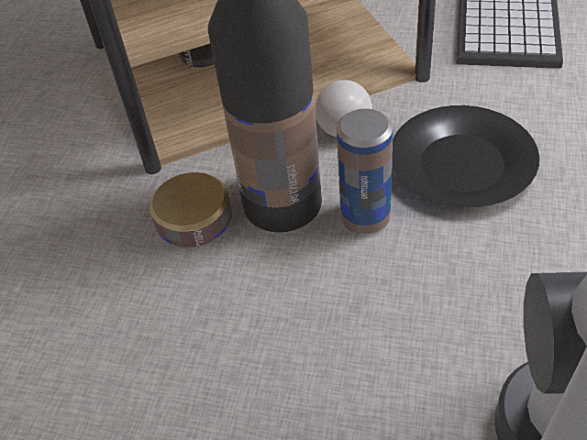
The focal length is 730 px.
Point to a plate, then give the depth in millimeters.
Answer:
(465,156), 830 millimeters

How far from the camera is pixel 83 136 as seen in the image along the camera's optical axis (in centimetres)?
91.3

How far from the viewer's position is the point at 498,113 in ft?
2.79

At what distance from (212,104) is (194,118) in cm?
3.3

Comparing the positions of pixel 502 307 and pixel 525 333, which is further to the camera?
pixel 502 307

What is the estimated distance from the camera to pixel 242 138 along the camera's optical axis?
69.2 centimetres

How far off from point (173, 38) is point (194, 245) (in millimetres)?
219

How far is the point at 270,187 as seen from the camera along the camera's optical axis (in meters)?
0.73

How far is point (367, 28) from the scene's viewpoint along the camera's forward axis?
3.270 ft

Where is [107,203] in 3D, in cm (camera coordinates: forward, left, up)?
(83.3, 21.1, 1.9)

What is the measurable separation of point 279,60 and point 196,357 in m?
0.29

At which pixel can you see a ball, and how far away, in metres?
[339,103], 0.823 metres

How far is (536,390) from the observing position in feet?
1.85

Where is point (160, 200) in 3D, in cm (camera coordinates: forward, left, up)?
(78.1, 14.1, 2.1)

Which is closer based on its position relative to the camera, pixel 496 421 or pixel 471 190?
pixel 496 421

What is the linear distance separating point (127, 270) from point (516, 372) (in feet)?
1.31

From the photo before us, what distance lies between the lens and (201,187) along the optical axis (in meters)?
0.79

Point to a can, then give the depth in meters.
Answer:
(191, 209), 0.768 meters

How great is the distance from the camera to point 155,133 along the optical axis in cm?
89.1
